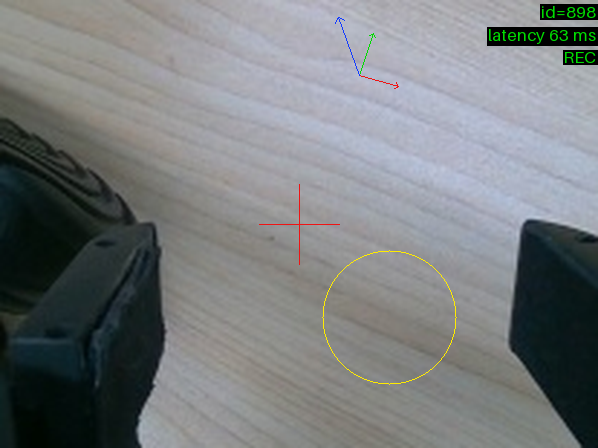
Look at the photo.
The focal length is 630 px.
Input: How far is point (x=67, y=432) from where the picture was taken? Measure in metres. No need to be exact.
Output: 0.07
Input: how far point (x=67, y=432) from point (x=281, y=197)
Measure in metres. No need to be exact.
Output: 0.13
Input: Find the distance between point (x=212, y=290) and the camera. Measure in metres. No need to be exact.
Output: 0.18
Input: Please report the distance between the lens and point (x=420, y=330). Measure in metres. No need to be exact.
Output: 0.18
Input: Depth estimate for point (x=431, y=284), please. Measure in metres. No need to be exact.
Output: 0.18
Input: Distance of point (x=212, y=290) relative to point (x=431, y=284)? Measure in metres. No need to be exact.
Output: 0.06
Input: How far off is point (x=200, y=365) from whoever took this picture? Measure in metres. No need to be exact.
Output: 0.18
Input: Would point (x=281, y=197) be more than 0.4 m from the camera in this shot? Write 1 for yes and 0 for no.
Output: 0
